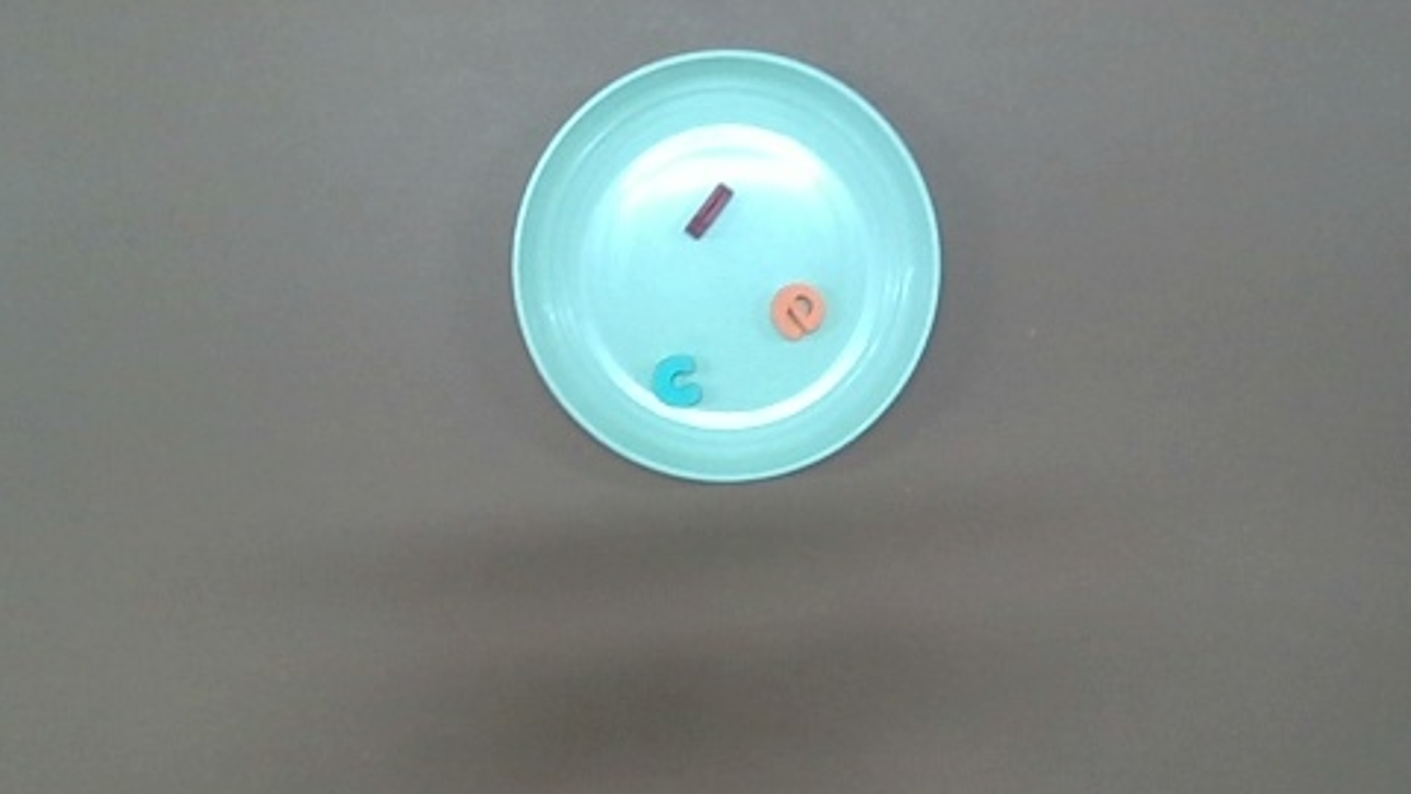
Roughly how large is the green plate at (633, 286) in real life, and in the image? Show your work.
True span ≈ 19.7 cm
Opposite edges: (726, 51), (726, 480)
Span in pixels = 480 − 51 = 429 px
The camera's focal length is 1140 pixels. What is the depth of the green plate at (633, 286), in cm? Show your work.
Depth = focal length × true span / span in pixels = 1140 × 19.7 / 429 = 52.3 cm
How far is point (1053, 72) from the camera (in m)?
0.538
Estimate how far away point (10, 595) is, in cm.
56.9
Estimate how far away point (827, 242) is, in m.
0.542
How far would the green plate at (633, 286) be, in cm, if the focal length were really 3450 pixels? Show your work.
Depth = focal length × true span / span in pixels = 3450 × 19.7 / 429 = 158.4 cm
